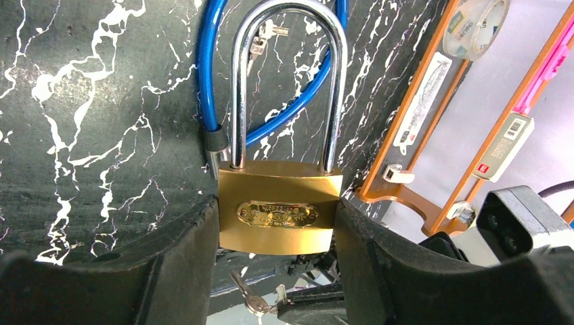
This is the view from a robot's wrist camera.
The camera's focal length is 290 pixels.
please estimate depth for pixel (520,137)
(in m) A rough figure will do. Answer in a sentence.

From the viewpoint of this photo, pixel (520,137) is 0.46 meters away.

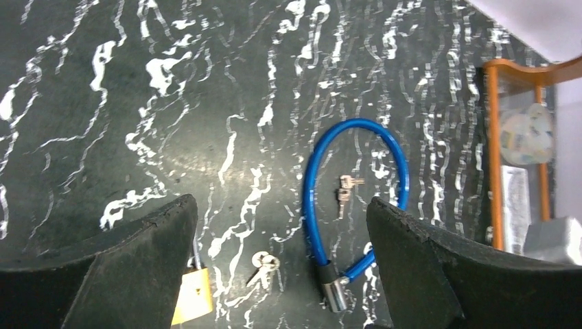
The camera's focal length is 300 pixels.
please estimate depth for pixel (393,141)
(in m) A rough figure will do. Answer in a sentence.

From the viewpoint of this photo, pixel (393,141) is 0.44 meters away.

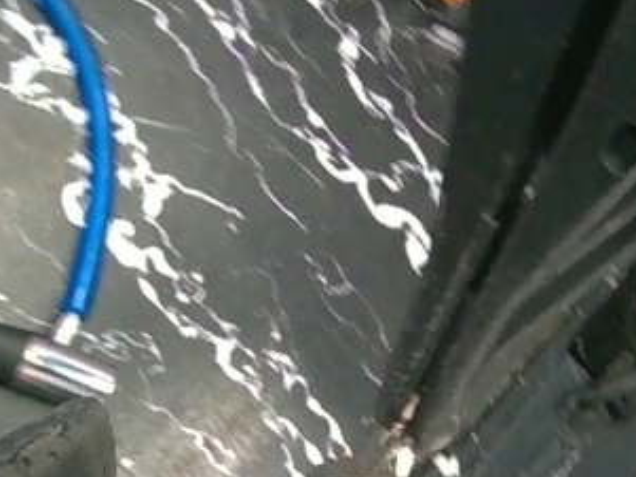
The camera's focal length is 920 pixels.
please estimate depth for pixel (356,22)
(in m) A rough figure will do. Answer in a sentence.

From the viewpoint of this photo, pixel (356,22) is 0.57 meters away.

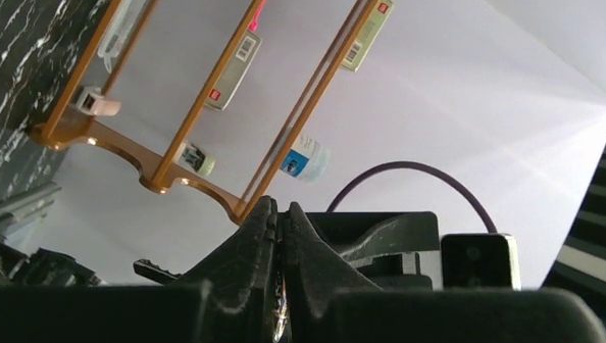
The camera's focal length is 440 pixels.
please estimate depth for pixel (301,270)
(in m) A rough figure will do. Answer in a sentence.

From the viewpoint of this photo, pixel (301,270) is 0.08 meters away.

